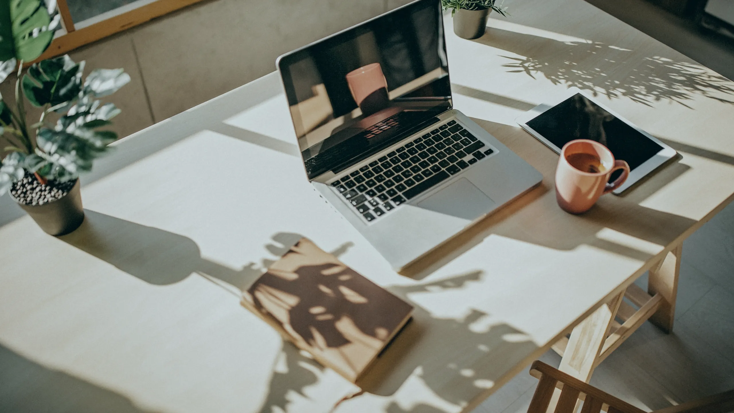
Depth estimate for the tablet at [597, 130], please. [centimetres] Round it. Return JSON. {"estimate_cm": 102}
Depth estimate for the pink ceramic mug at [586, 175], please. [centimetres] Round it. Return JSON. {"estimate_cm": 86}
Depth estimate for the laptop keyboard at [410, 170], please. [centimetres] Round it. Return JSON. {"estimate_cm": 96}
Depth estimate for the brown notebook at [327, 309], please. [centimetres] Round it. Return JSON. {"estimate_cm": 81}
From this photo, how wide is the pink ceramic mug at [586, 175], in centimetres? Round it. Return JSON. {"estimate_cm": 10}
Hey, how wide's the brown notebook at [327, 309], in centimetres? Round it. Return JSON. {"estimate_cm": 12}
